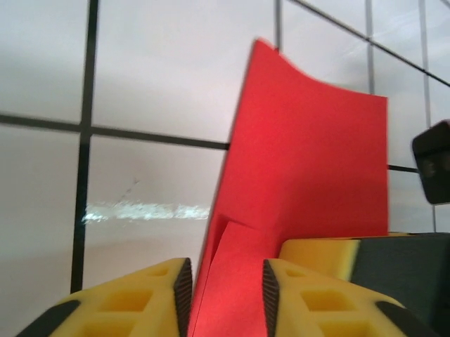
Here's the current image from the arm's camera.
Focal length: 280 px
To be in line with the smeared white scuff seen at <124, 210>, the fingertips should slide 4 centimeters left.
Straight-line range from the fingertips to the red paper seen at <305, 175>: 9 centimeters.
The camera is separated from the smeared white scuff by 11 centimeters.
